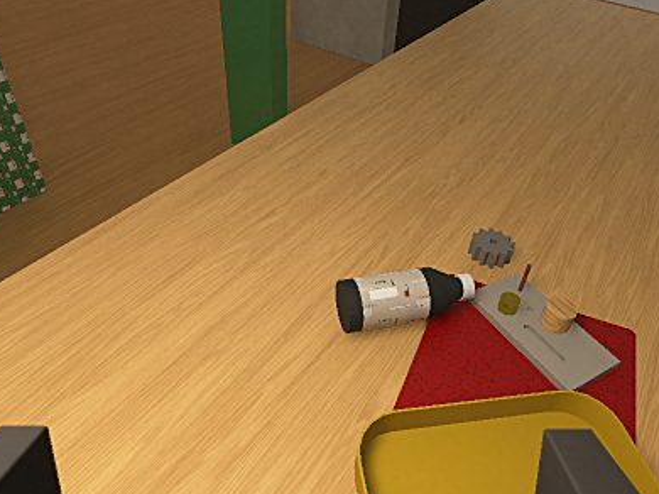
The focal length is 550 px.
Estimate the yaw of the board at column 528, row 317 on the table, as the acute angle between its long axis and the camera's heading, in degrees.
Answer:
roughly 32 degrees
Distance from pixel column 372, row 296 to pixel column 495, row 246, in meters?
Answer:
roughly 0.21 m
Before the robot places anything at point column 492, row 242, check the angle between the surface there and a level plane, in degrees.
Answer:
roughly 1 degree
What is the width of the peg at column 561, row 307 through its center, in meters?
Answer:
roughly 0.03 m
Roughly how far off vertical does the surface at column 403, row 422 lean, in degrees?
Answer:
roughly 1 degree
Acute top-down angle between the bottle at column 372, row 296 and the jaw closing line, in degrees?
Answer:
roughly 17 degrees
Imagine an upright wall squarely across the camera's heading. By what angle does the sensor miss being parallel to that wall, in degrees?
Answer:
roughly 40 degrees
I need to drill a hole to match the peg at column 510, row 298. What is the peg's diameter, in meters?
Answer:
roughly 0.02 m
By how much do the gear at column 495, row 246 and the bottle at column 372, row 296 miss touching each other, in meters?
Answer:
roughly 0.07 m
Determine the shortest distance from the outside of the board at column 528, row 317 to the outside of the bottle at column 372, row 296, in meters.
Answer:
roughly 0.01 m
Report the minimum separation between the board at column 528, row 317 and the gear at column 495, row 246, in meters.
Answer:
roughly 0.02 m
